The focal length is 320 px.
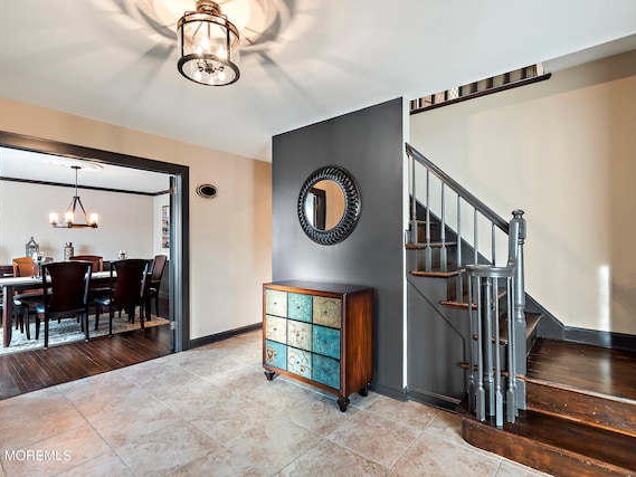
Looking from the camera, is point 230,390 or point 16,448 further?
point 230,390

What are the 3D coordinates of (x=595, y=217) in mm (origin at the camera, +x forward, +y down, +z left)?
(2622, -174, -2269)

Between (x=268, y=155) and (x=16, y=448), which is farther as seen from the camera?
(x=268, y=155)

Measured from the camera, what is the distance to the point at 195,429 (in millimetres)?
2152

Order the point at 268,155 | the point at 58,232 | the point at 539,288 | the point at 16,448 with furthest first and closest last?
the point at 58,232, the point at 268,155, the point at 539,288, the point at 16,448

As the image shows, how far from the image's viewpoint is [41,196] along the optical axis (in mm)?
6090

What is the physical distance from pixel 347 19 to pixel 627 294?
2.91m

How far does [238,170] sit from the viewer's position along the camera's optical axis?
4.33 m

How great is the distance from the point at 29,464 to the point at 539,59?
399 centimetres

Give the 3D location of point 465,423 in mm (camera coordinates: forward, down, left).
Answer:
(2025, 1175, -933)

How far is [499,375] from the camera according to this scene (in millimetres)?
1936

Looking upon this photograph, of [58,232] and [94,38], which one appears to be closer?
[94,38]

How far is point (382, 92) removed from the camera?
2.55 metres

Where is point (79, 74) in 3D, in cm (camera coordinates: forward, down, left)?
(226, -116, 168)

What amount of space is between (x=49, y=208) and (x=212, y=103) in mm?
5517

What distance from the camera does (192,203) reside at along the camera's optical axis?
12.6ft

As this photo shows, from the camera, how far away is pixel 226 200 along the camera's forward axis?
13.7 ft

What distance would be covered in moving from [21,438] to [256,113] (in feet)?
9.62

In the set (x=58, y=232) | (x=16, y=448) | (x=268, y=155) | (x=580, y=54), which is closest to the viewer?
(x=16, y=448)

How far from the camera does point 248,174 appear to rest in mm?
4447

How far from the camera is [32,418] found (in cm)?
229

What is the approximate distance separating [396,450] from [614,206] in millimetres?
2514

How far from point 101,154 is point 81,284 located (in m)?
1.97
